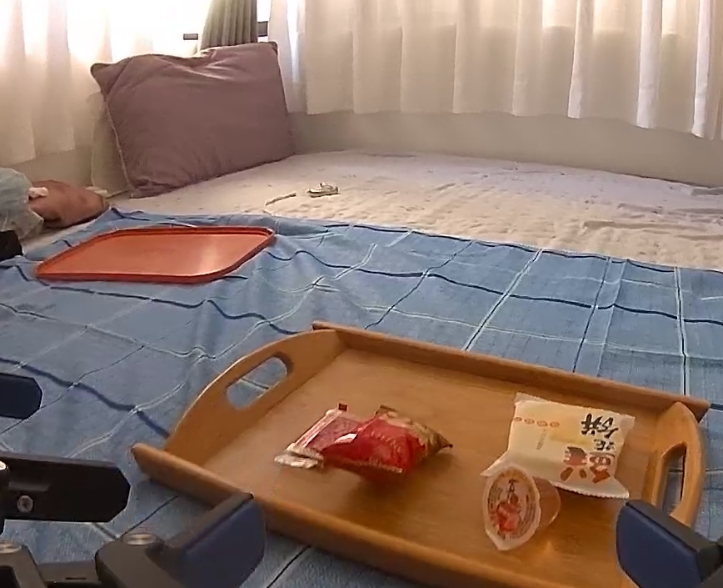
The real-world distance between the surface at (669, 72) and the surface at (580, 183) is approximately 0.42 m.
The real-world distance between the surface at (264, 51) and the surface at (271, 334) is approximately 1.46 m.
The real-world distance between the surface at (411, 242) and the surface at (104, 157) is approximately 1.01 m.
